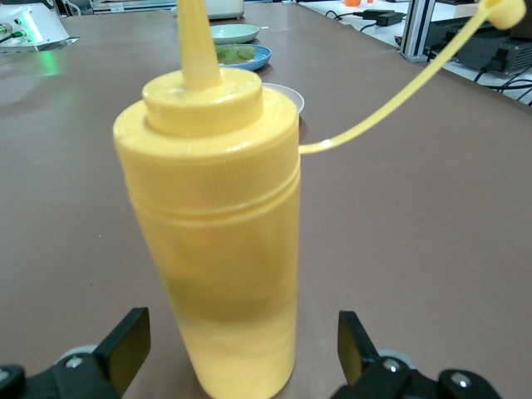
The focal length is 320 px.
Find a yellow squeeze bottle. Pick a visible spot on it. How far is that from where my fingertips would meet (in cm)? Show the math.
Where the fingertips would meet: at (246, 318), depth ≈ 16.4 cm
Yellow squeeze bottle: at (208, 141), depth ≈ 8.4 cm
Ahead = object depth - fingertip depth = 8.4 - 16.4 = -8.0 cm
Right of the fingertips ≈ -0.5 cm
Down from the fingertips ≈ -7.5 cm
Distance = √(ahead² + right² + down²) = √((-8.0)² + (-0.5)² + (-7.5)²) = 11.0 cm
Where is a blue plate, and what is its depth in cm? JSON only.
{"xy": [263, 53], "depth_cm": 75.2}
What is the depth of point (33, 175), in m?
0.393
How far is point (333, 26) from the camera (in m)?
1.066
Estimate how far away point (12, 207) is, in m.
0.343
